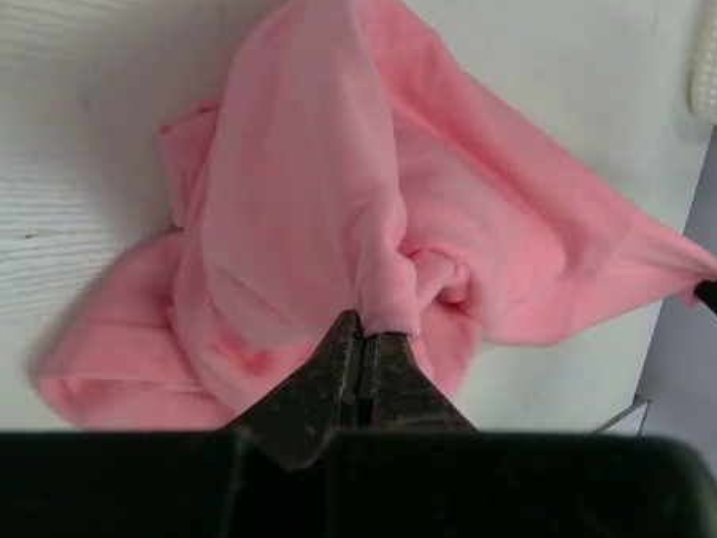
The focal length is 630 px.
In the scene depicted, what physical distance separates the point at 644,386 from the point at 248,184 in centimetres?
86.0

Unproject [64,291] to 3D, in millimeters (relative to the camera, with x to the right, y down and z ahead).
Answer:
(-112, 8, 244)

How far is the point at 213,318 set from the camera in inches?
9.78

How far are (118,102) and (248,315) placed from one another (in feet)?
0.306

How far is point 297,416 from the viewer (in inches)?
3.39

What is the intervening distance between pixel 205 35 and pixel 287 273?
11.3 centimetres

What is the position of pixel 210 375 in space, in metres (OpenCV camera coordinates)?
(-0.060, 0.043, 0.258)

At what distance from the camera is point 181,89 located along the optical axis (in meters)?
0.251

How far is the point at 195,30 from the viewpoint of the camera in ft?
0.809

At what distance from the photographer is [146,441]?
36 mm

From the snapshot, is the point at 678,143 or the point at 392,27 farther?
the point at 678,143

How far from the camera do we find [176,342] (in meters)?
0.264

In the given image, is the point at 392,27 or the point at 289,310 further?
the point at 392,27

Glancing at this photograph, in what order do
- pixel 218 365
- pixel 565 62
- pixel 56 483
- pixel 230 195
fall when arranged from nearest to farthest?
pixel 56 483 → pixel 230 195 → pixel 218 365 → pixel 565 62

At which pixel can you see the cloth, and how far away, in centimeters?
(359, 189), 16.9 centimeters

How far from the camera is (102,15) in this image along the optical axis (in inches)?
8.69

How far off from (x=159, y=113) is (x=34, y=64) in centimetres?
4.8

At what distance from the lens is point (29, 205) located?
0.225 m
